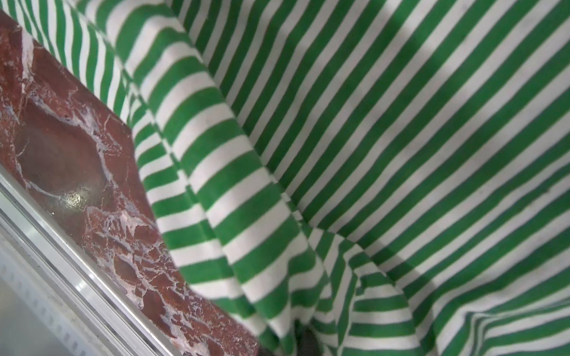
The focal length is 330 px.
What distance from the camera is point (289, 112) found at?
13.5 centimetres

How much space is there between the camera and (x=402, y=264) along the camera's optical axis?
5.57 inches

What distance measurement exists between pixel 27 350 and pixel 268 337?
0.43m

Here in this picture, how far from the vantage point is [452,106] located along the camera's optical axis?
111 mm

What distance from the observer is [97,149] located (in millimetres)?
207

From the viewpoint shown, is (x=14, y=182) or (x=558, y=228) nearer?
(x=558, y=228)

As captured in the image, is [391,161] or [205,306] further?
[205,306]

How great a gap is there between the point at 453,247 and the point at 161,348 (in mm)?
233

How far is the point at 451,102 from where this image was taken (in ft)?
0.36

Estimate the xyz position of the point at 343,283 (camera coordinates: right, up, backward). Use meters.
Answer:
(0.024, -0.040, -0.135)

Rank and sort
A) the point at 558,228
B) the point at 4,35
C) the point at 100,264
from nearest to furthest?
the point at 558,228 → the point at 4,35 → the point at 100,264

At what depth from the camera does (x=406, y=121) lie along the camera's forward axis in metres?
0.12

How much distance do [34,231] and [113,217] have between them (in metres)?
0.11

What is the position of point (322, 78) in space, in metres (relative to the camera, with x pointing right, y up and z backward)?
(0.014, 0.036, -0.124)

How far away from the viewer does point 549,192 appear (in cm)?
11.1

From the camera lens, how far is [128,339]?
0.28 metres

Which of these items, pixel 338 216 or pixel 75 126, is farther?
pixel 75 126

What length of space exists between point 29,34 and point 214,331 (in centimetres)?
21.1

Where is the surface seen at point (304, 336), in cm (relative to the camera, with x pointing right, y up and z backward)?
(0.5, -3.9, -9.0)

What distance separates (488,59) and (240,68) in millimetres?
91

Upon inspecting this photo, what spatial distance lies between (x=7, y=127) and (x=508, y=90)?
12.13 inches

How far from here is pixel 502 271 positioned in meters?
0.12

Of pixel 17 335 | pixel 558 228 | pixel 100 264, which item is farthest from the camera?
pixel 17 335
